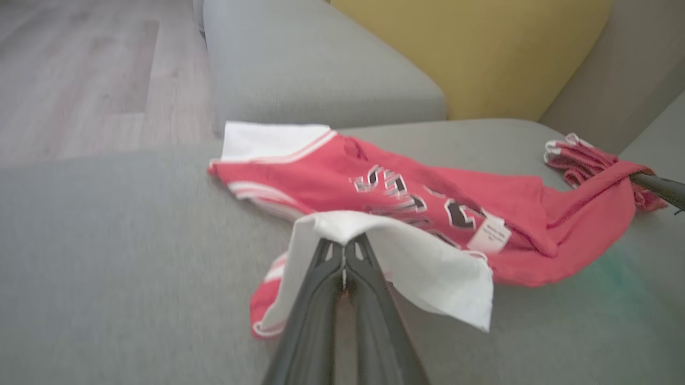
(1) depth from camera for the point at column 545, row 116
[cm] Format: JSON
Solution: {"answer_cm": 80.4}
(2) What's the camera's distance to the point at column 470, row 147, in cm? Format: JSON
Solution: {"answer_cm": 42.4}
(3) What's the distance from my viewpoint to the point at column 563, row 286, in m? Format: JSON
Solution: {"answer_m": 0.260}
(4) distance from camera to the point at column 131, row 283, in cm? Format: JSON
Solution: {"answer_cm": 19.4}
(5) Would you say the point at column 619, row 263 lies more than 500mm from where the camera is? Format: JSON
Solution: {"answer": false}
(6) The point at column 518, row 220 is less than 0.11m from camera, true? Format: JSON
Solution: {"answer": false}
